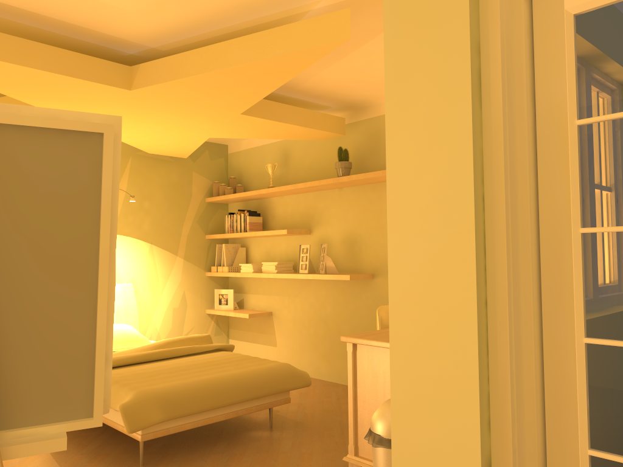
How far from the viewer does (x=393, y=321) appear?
189cm

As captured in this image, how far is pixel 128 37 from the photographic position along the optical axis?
10.2ft

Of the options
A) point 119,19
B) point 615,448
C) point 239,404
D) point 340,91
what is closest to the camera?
point 615,448

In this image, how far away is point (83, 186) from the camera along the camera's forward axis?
1.17 metres

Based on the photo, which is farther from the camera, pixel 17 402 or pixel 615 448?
pixel 615 448

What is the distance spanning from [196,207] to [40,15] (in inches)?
121

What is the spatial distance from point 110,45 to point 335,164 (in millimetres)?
1997

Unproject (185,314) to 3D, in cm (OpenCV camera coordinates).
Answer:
(-132, 84, 562)

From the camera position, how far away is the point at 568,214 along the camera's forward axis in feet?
5.41

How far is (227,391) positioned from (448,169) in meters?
2.02

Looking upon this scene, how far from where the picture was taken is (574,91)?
65.0 inches

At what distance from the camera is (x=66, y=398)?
4.03ft

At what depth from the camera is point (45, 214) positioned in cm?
114

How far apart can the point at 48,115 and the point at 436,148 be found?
116 cm

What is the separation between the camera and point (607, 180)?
5.21 ft

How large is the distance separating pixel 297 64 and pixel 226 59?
391mm

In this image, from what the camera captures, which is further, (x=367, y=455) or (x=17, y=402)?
(x=367, y=455)

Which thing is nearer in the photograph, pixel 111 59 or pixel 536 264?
pixel 536 264

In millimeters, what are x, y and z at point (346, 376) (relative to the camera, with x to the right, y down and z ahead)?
(306, 1249, 4723)

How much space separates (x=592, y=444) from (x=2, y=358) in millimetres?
1602

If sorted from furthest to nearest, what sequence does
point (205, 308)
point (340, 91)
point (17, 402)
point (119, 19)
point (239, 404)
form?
point (205, 308)
point (340, 91)
point (239, 404)
point (119, 19)
point (17, 402)

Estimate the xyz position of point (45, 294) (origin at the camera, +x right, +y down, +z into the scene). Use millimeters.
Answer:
(-575, 131, 1169)

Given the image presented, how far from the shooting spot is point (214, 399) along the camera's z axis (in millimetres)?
3069
